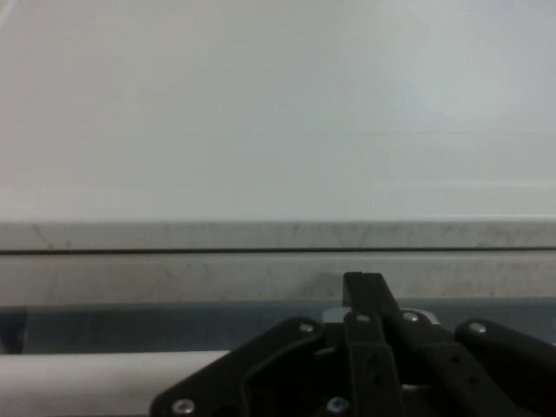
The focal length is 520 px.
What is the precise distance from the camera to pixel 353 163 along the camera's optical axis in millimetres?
211

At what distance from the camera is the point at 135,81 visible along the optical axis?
0.24m

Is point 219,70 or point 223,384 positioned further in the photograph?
point 219,70

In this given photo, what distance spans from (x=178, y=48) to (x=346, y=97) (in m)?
0.09

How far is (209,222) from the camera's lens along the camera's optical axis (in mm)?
189

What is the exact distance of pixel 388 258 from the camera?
0.666 feet

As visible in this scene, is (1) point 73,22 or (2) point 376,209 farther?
(1) point 73,22

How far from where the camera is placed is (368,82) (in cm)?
25.2

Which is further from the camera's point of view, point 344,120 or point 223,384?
point 344,120

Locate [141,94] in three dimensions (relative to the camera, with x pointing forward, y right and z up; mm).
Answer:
(239, -62, 51)

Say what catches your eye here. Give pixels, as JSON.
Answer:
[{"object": "pale handle bar", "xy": [95, 382]}]

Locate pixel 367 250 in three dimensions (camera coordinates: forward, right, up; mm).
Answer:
(201, 34, -16)

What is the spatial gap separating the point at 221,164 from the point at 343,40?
0.378ft

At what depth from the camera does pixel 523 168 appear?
21.1 centimetres

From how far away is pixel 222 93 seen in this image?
242 millimetres

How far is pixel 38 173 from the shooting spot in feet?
0.66

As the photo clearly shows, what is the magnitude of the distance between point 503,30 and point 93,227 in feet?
0.79
